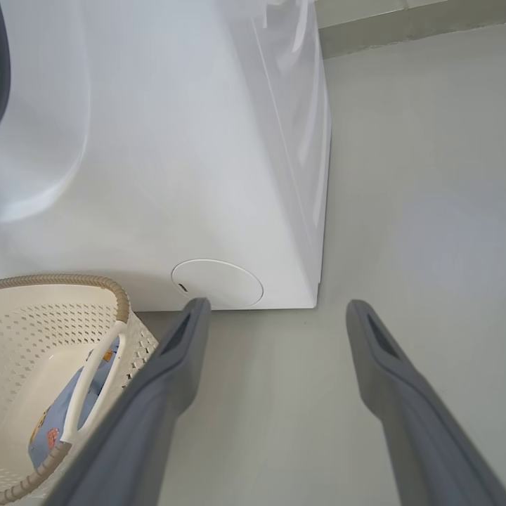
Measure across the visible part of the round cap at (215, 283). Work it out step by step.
True size ≈ 10.7 cm
Edge pixels: (176, 265), (257, 302)
Size in the image = √((257 - 176)² + (302 - 265)²) = 89 px
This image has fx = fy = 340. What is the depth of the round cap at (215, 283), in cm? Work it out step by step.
Distance from the camera = focal length × true size / size in the image = 340 × 10.7 / 89 = 40.9 cm
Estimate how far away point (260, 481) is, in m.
0.334
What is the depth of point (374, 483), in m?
0.306
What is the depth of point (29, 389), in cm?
49.2
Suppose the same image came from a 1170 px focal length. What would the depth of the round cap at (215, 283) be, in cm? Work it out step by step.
Distance from the camera = focal length × true size / size in the image = 1170 × 10.7 / 89 = 140.7 cm
